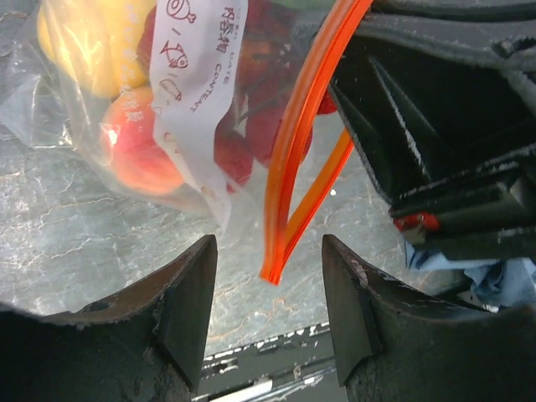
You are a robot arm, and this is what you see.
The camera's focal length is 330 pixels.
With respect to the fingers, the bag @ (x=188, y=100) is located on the left.
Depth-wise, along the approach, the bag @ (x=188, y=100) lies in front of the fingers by 40 mm.
